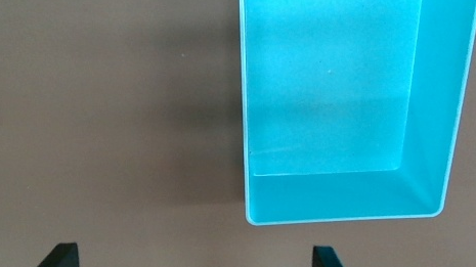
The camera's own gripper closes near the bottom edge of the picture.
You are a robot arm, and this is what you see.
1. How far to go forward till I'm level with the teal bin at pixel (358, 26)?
34.8 centimeters
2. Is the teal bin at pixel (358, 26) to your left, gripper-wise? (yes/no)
no
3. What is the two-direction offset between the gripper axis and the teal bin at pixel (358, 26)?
18.1 centimeters right, 12.8 centimeters up
